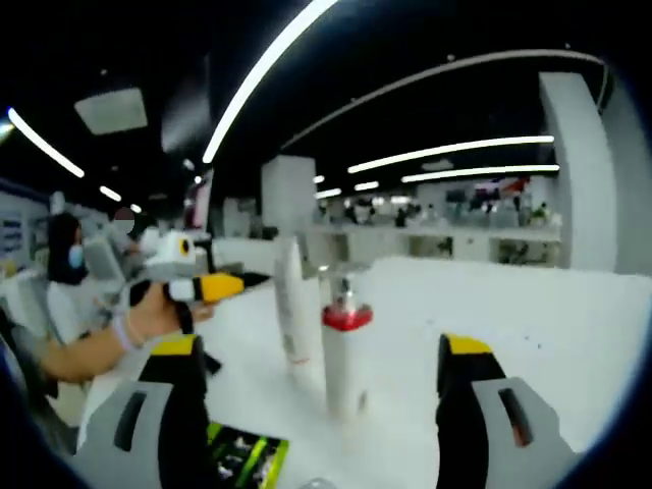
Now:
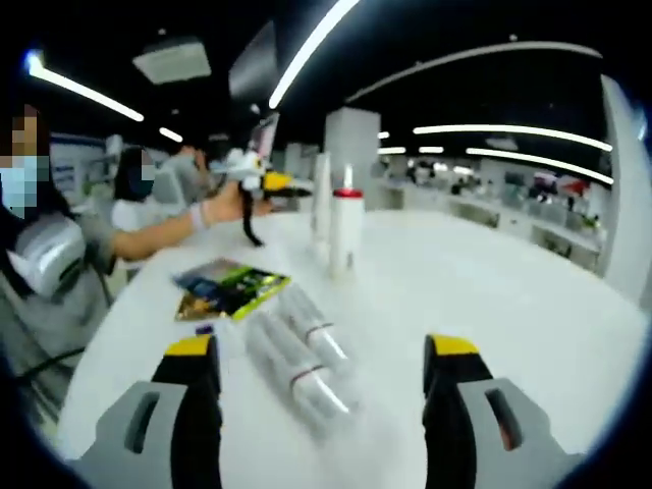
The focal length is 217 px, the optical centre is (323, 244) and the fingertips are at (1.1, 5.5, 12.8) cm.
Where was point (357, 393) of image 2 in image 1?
out of view
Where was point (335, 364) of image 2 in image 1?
out of view
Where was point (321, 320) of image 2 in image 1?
out of view
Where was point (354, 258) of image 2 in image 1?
[367, 395]
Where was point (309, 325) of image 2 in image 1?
out of view
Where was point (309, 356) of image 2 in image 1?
out of view
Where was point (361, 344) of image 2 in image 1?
out of view
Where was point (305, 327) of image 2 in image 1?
out of view
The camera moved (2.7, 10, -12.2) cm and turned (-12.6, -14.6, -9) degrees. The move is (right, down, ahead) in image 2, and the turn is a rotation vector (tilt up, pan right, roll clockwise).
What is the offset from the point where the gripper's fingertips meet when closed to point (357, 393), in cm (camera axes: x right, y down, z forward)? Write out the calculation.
In image 1: out of view, so can't triangulate
Depth by eye ≈ 13.7 cm
Right of the camera ≈ 2.7 cm
Down from the camera ≈ 11.5 cm
From the fingertips = (right, down, depth) - fingertips = (2.7, 11.5, 13.7) - (1.1, 5.5, 12.8) = (1.6, 6.0, 0.9) cm
Between the fingers? no
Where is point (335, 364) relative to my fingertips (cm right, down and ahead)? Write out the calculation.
In image 1: out of view, so can't triangulate
Depth by eye ≈ 14.6 cm
Right of the camera ≈ 0.9 cm
Down from the camera ≈ 9.1 cm
From the fingertips = (right, down, depth) - fingertips = (0.9, 9.1, 14.6) - (1.1, 5.5, 12.8) = (-0.2, 3.6, 1.8) cm
Between the fingers? no
